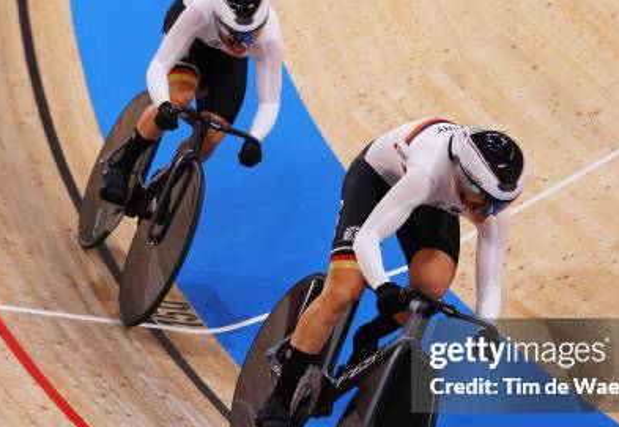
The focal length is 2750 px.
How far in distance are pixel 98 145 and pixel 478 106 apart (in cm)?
192

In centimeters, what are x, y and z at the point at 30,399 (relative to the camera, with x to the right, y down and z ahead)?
(-101, 68, 1001)

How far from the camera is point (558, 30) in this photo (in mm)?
14314

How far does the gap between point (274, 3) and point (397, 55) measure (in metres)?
1.23

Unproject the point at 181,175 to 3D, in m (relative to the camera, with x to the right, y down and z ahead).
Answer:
(-0.50, -0.15, 10.87)

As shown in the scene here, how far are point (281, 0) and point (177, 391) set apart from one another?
504 centimetres

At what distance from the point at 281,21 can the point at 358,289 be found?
636 centimetres

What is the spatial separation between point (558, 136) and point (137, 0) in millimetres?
3300

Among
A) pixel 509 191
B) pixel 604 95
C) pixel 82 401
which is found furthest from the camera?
pixel 604 95

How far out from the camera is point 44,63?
14827mm

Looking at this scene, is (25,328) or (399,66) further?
(399,66)

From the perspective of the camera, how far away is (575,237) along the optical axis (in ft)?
40.7

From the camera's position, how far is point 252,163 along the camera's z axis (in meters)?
10.5

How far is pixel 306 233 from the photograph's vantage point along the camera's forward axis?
13000 millimetres

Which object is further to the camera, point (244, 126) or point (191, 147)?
point (244, 126)

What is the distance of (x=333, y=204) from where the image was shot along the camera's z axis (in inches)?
523

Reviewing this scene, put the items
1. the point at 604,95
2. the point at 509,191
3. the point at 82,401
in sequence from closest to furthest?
the point at 509,191 → the point at 82,401 → the point at 604,95

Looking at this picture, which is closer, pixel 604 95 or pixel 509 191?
pixel 509 191

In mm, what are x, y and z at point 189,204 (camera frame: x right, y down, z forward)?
(-468, -37, 10762)

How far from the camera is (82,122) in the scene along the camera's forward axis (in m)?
14.1

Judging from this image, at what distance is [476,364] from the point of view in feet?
38.0

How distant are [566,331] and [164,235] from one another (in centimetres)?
180

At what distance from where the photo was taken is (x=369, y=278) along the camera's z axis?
335 inches
